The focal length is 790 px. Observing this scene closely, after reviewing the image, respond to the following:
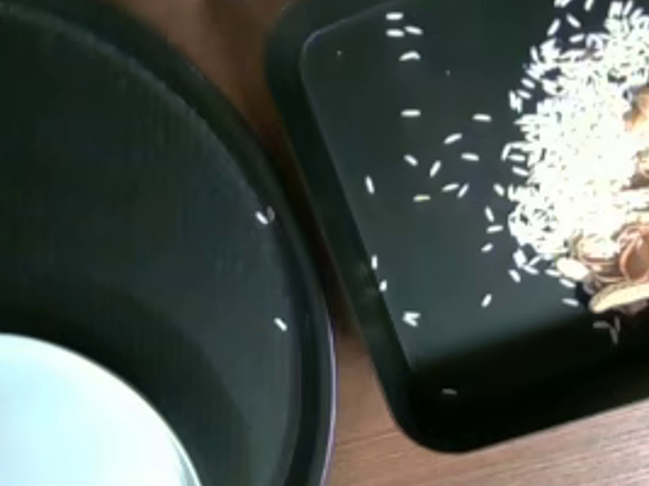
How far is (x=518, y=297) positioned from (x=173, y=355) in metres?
0.152

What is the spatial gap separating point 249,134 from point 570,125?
130 mm

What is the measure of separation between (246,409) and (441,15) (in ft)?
0.614

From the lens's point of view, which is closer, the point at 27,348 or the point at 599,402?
the point at 599,402

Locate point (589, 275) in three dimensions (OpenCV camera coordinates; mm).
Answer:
(109, 13, 332)

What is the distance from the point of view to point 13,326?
1.170 feet

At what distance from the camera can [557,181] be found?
0.328 m

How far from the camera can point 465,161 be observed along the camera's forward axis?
331 mm

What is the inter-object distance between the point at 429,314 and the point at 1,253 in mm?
194

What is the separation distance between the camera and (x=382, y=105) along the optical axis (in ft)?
1.083

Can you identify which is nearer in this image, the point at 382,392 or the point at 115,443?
the point at 382,392

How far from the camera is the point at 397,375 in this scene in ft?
1.119

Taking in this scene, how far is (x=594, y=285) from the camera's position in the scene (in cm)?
33.3

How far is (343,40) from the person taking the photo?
32.7 cm

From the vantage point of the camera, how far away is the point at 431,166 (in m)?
0.332

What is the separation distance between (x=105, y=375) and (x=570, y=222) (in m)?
0.211

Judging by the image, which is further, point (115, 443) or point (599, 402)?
point (115, 443)

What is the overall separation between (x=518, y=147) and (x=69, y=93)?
19.2 cm

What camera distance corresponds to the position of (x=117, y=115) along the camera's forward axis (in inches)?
13.26

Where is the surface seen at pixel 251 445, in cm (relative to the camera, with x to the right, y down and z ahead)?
(-3.3, 9.1, 35.3)

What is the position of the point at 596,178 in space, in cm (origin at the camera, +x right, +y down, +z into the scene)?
(11.0, -2.6, 32.6)
